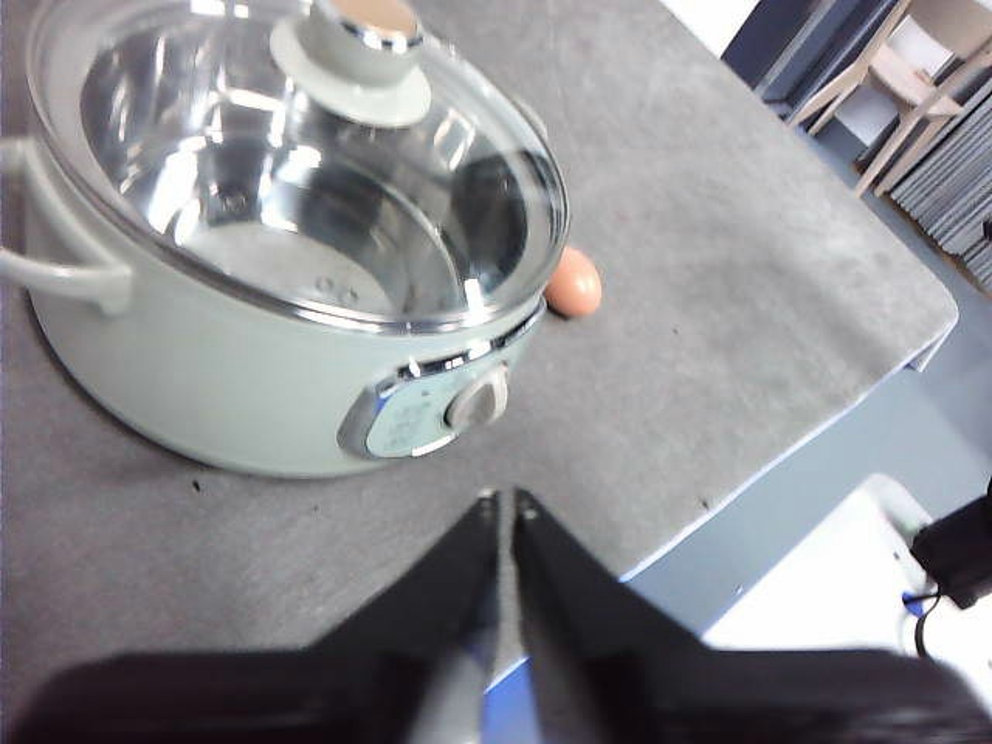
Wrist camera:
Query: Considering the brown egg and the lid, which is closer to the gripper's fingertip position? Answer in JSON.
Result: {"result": "lid"}
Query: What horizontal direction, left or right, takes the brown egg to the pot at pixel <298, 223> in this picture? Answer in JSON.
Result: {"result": "left"}
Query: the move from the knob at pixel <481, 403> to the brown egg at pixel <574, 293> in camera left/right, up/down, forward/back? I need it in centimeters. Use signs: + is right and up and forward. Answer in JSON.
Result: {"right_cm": 6.2, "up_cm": 7.4, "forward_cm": 19.2}
